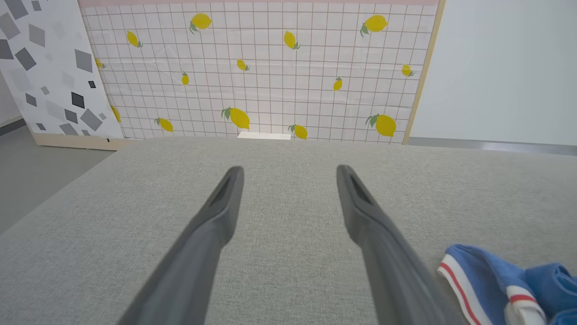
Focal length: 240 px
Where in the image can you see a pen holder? not in this picture
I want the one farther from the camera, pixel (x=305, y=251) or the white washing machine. white washing machine not found
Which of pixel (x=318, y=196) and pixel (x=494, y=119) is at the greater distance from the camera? pixel (x=494, y=119)
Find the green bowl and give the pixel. not in this picture
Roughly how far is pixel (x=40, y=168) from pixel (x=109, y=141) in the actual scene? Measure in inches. 13.2 inches
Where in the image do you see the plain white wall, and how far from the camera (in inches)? (x=501, y=69), 37.2 inches
